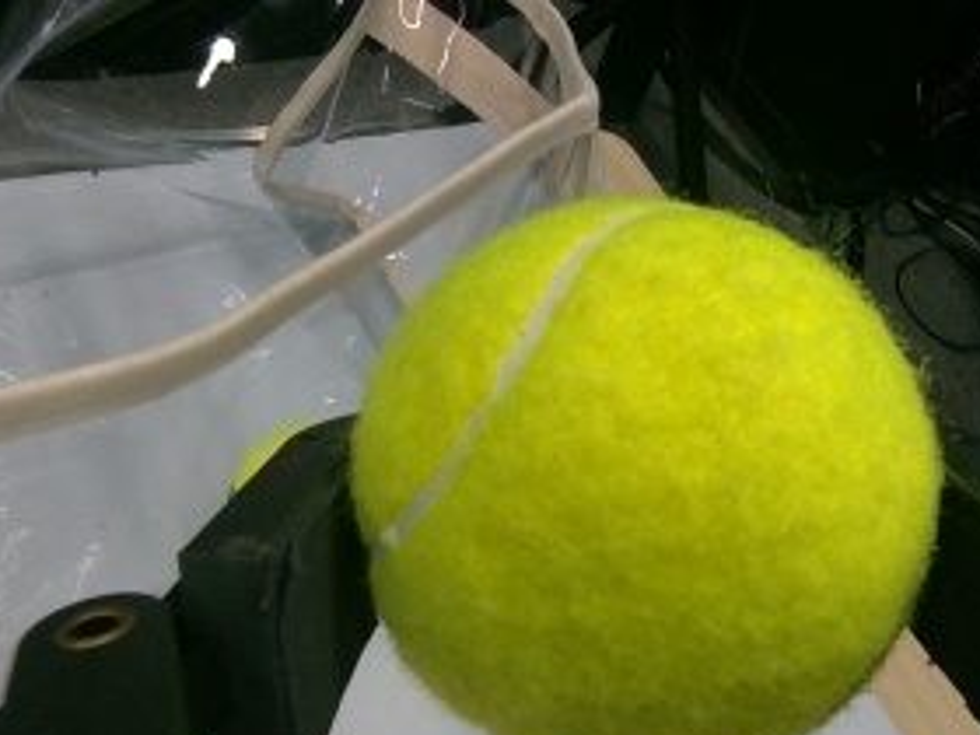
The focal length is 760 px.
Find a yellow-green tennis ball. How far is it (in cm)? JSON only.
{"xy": [645, 477], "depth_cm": 6.4}
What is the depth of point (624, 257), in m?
0.071
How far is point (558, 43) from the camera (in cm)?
25.6
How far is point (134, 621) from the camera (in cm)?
6.4
